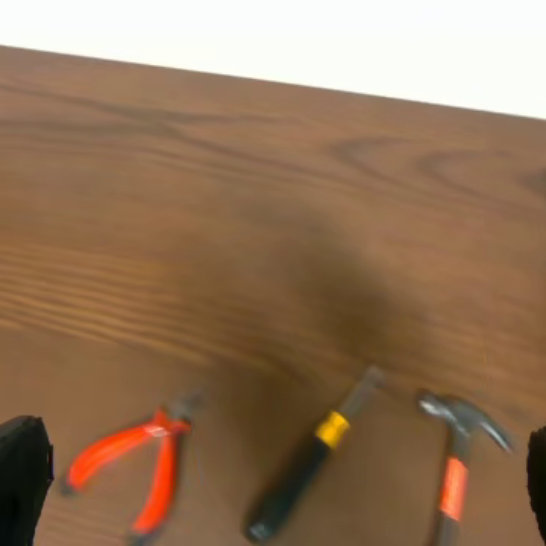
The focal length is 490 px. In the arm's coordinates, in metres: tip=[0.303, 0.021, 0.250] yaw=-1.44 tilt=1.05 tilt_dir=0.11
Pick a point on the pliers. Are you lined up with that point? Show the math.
Pliers: at (169, 423)
Where the gripper would land if it went straight down: below the image
Offset right in the image ≈ -0.076 m
Offset up in the image ≈ 0.082 m
Image right, in the arm's axes = (cos(yaw), sin(yaw)) = (cos(-1.44), sin(-1.44)) = (0.130, -0.991)
Image up, in the arm's axes = (-sin(yaw), cos(yaw)) = (0.991, 0.130)
Move = offset right × image right + offset up × image up = -0.076 × (0.130, -0.991) + 0.082 × (0.991, 0.130) = (0.071, 0.086) m
Goal = tip + move = (0.303, 0.021) + (0.071, 0.086) = (0.374, 0.107) m
Length of the move = √(0.071² + 0.086²) = 0.112 m
Lined up (within 0.02 m)? 0.112 ≥ 0.02, so no
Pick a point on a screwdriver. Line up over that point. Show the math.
Screwdriver: at (273, 508)
Where the gripper would land if it went straight down: below the image
Offset right in the image ≈ -0.001 m
Offset up in the image ≈ 0.026 m
Image right, in the arm's axes = (cos(yaw), sin(yaw)) = (cos(-1.44), sin(-1.44)) = (0.130, -0.991)
Image up, in the arm's axes = (-sin(yaw), cos(yaw)) = (0.991, 0.130)
Move = offset right × image right + offset up × image up = -0.001 × (0.130, -0.991) + 0.026 × (0.991, 0.130) = (0.026, 0.004) m
Goal = tip + move = (0.303, 0.021) + (0.026, 0.004) = (0.329, 0.025) m
Length of the move = √(0.026² + 0.004²) = 0.026 m
Lined up already (within 0.02 m)? 0.026 ≥ 0.02, so no
